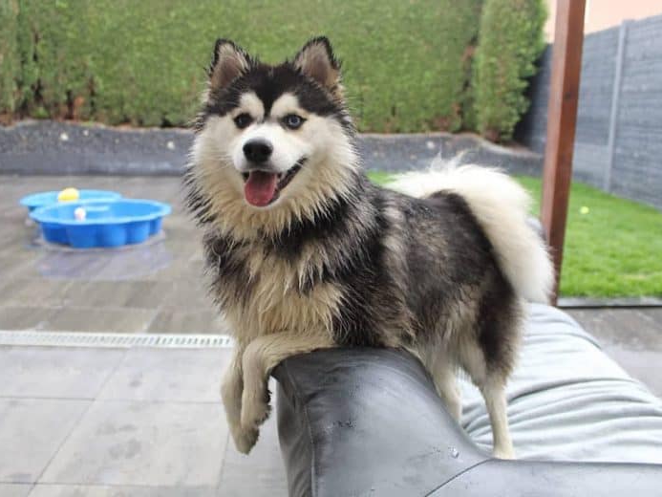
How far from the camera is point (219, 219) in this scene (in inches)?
65.1

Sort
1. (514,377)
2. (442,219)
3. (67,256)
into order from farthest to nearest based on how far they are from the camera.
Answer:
(67,256), (514,377), (442,219)

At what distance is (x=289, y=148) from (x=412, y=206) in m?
0.49

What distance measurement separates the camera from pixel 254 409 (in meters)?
1.64

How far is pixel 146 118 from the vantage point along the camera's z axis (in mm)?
9621

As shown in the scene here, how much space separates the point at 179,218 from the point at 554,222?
409 cm

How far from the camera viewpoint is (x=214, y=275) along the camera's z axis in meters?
1.75

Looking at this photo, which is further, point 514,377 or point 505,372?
point 514,377

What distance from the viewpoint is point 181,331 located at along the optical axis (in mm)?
3394

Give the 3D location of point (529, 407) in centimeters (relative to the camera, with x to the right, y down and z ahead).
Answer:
(72, 58, 219)

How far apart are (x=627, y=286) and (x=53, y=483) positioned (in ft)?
12.1

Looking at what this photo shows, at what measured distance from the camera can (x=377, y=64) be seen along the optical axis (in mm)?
9463

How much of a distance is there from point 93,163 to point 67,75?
1.48 meters

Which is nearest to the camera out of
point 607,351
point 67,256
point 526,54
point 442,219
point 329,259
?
point 329,259

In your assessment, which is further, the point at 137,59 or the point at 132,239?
the point at 137,59

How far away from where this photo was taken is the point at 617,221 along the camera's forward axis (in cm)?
596

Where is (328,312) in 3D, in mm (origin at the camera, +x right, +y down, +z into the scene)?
(-8, 165, 1562)

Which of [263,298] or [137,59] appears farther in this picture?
[137,59]

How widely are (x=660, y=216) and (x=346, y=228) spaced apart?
563 cm

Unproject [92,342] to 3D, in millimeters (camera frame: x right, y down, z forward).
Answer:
(-1274, 502, 3184)

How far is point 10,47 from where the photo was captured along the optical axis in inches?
349

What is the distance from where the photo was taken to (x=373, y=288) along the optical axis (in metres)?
1.63

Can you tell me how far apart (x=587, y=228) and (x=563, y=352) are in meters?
3.52
